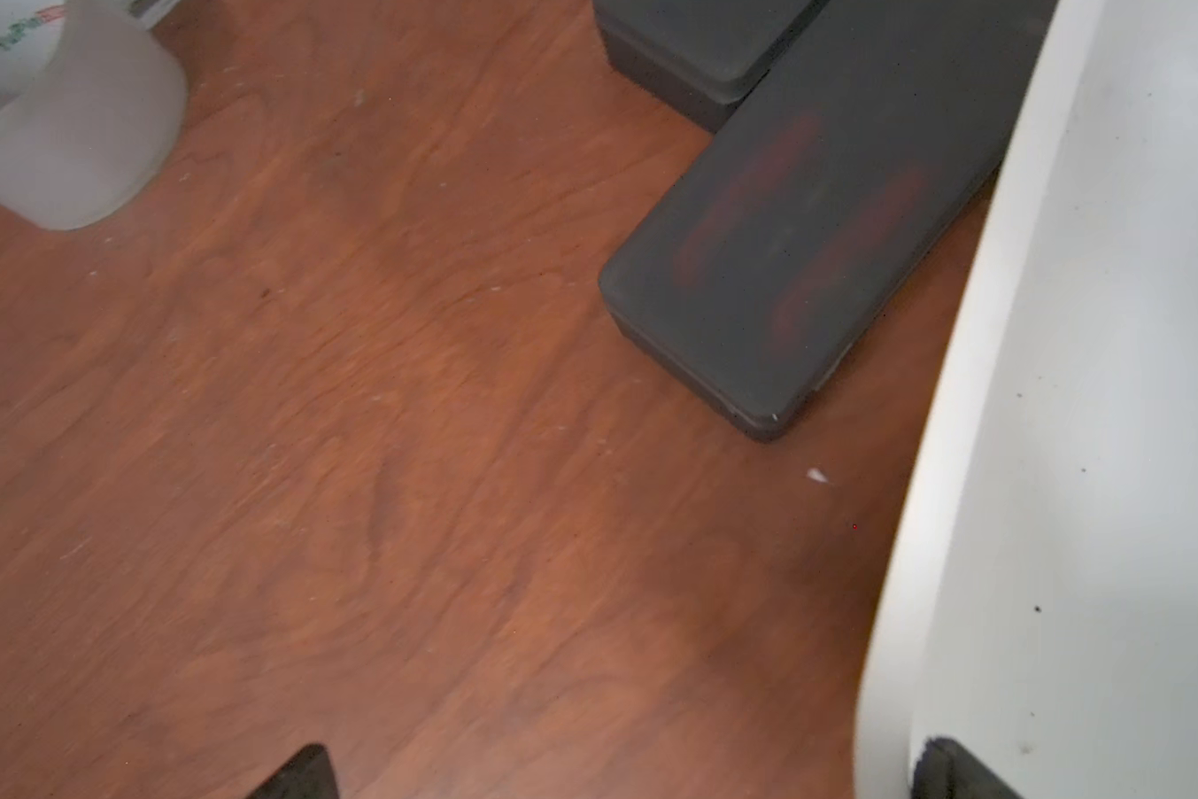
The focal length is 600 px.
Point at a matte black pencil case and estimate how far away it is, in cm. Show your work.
Pixel: (756, 274)
Endpoints: (778, 61), (957, 212)
Apparent size = sqrt((957 - 778)**2 + (212 - 61)**2) = 234 px
True size ~ 7.1 cm
Distance from the camera = focal length * true size / apparent size = 600 * 7.1 / 234 = 18.2 cm
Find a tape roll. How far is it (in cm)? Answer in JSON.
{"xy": [35, 89], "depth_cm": 23.0}
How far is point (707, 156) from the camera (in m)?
0.18
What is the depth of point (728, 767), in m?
0.16
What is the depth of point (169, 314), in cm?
24.1
